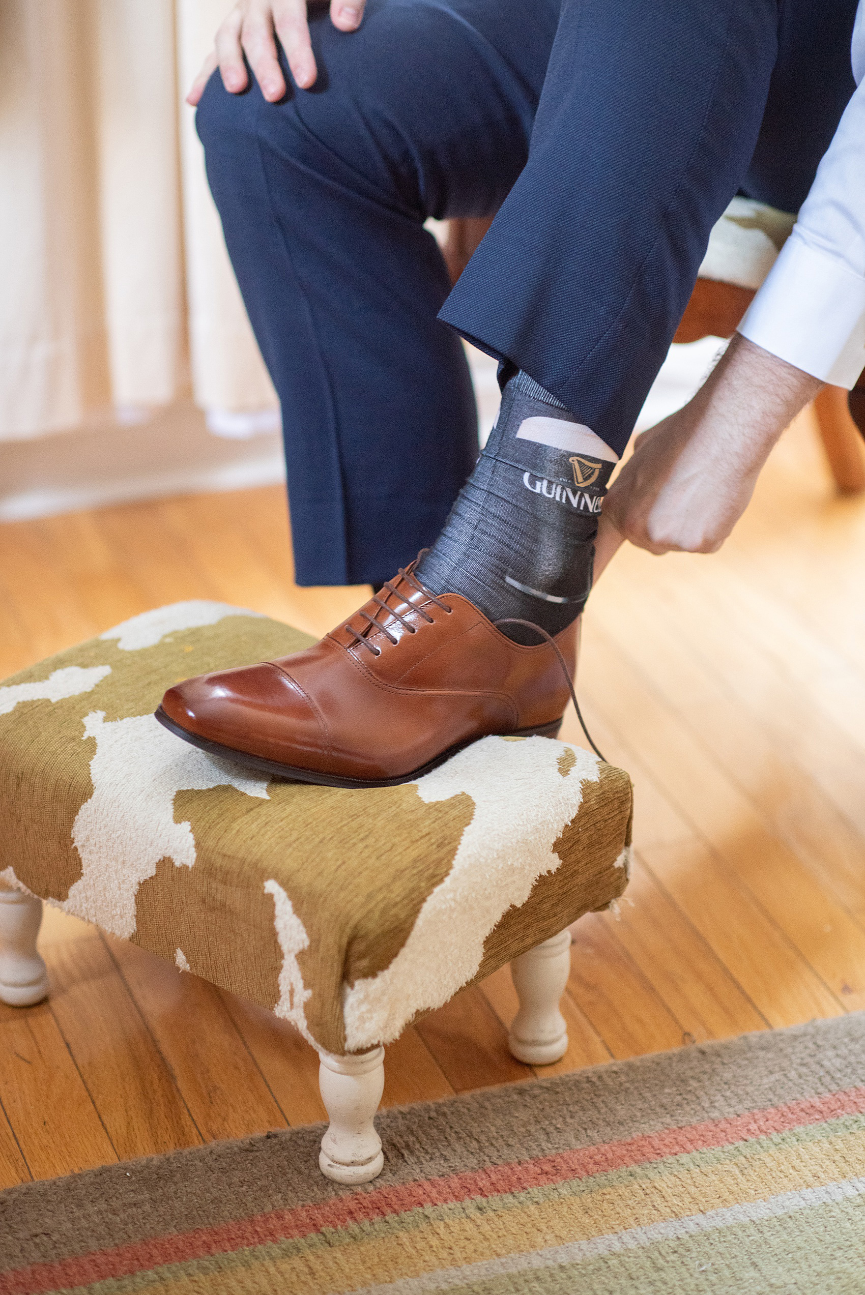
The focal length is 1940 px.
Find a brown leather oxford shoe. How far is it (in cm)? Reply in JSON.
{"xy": [378, 693], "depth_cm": 128.6}
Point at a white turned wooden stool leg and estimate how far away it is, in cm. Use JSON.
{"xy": [351, 1115], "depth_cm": 126.6}
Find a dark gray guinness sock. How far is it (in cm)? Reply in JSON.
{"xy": [526, 517], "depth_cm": 131.2}
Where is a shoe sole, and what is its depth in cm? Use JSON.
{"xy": [319, 776], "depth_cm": 127.8}
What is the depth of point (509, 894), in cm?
126.5
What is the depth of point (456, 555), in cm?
131.6
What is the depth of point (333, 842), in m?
1.225
